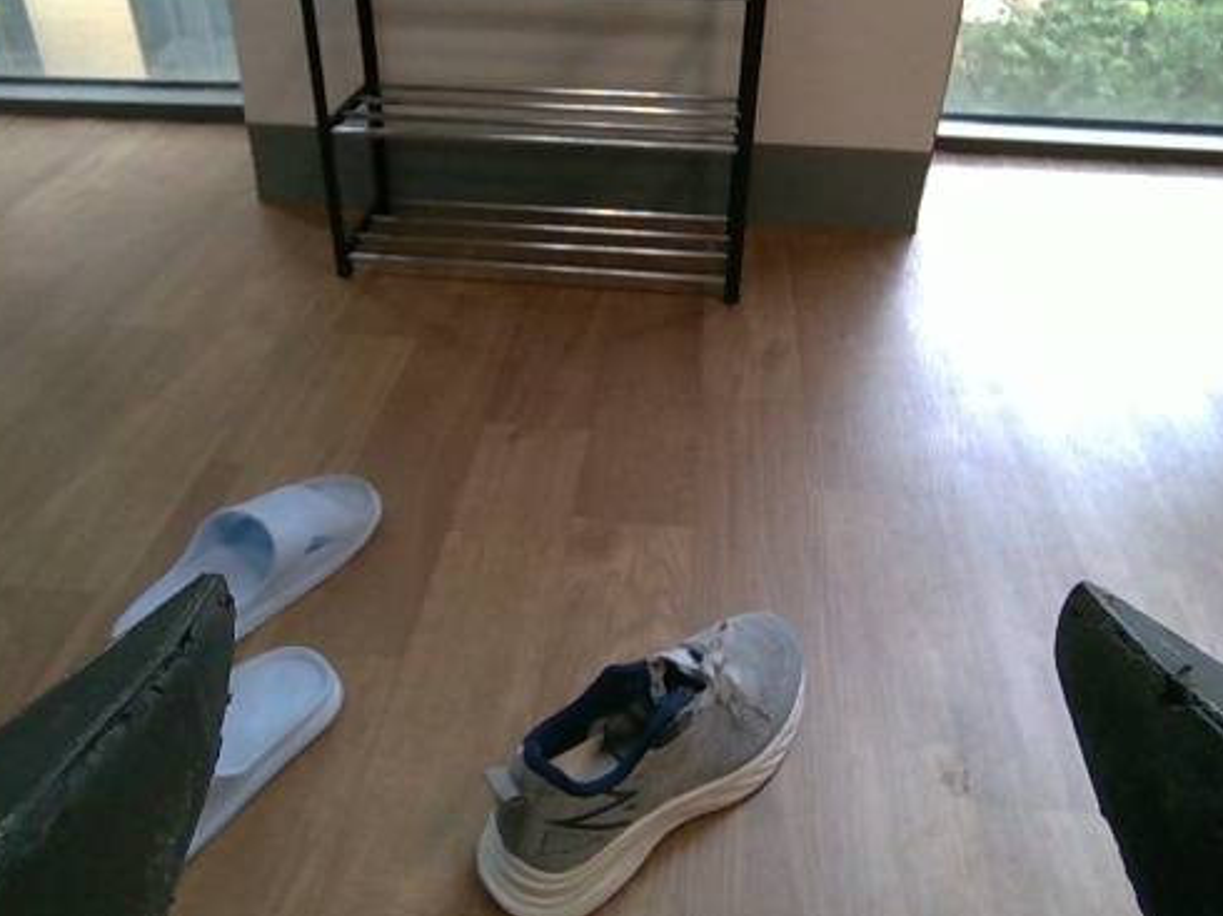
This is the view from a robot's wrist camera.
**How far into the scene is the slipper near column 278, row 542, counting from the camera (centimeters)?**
77.8 centimeters.

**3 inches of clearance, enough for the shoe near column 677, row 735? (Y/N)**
N.

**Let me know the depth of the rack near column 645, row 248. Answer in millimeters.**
1375 millimeters.

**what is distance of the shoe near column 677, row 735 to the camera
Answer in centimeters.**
61.7 centimeters.

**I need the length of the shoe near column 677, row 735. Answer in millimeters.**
262 millimeters.

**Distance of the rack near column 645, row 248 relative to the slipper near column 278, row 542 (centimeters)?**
75.3 centimeters.

